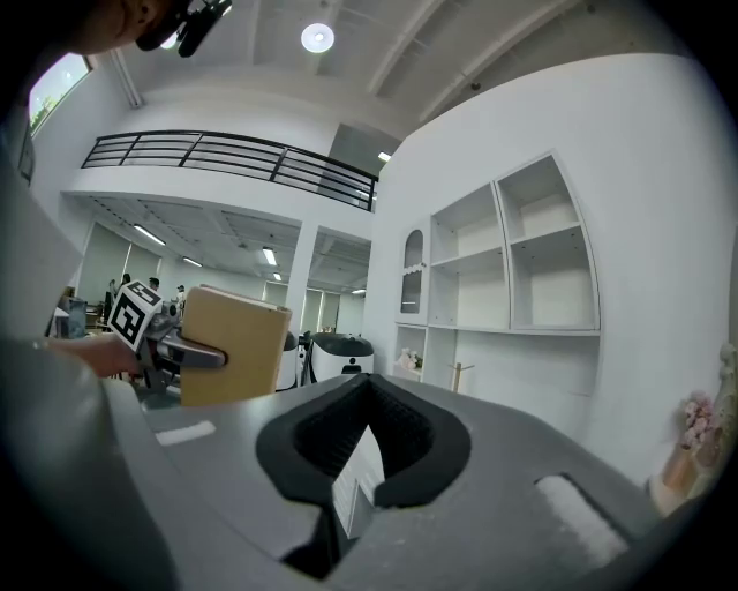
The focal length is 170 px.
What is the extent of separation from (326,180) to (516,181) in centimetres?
254.6

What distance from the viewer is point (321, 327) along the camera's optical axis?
6.45 m

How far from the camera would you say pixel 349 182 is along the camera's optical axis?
2492 millimetres

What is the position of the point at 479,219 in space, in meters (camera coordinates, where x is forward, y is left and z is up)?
(0.864, -0.627, 0.410)

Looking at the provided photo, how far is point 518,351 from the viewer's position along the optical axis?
0.62 meters

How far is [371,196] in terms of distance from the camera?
2510 mm

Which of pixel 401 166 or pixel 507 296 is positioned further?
pixel 401 166

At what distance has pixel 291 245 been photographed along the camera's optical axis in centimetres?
300.4

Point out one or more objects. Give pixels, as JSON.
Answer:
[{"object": "book", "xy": [234, 343]}]

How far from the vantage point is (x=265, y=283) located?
207.50 inches

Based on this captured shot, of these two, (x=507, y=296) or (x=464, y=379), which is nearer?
(x=507, y=296)

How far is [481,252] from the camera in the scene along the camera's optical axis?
0.63 m

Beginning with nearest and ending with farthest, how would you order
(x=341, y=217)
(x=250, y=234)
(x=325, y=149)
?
(x=341, y=217), (x=325, y=149), (x=250, y=234)

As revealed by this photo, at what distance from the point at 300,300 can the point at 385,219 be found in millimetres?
1367

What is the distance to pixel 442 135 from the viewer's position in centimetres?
123.8

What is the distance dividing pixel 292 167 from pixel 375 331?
2.46m

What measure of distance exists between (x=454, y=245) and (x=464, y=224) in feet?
0.45

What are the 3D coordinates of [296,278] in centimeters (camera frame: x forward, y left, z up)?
(186.8, 81.6, 14.2)
